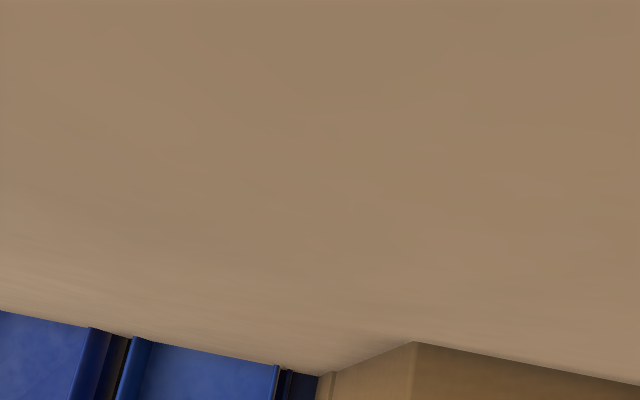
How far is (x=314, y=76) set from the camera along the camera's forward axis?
8.8 cm

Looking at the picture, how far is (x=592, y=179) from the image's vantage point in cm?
10.3

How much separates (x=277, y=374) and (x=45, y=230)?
4.204 feet

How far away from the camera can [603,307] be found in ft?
0.635

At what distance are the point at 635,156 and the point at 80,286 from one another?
1.521 ft

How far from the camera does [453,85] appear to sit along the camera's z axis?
0.083 m

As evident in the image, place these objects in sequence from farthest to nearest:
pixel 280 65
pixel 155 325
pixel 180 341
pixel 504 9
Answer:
pixel 180 341 → pixel 155 325 → pixel 280 65 → pixel 504 9

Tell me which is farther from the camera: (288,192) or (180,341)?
(180,341)

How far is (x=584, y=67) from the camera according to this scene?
0.239 feet

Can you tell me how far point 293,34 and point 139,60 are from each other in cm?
2.9

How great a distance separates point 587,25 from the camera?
0.065m

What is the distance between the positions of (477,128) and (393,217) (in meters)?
0.055

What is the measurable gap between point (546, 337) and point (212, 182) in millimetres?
192

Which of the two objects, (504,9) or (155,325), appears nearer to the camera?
(504,9)

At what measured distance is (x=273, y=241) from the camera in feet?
0.640

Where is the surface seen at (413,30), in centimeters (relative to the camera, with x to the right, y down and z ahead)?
(1.1, -2.0, 7.2)

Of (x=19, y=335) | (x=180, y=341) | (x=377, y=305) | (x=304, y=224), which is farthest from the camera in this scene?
(x=19, y=335)

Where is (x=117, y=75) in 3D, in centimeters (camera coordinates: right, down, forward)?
(-3.3, -2.1, 10.0)

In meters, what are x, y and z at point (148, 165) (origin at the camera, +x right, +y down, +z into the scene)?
(-0.041, -0.008, 0.144)

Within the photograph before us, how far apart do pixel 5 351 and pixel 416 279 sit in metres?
1.666

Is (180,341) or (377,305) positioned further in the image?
(180,341)

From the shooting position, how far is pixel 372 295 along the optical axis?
25.6 centimetres

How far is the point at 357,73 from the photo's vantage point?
0.084m
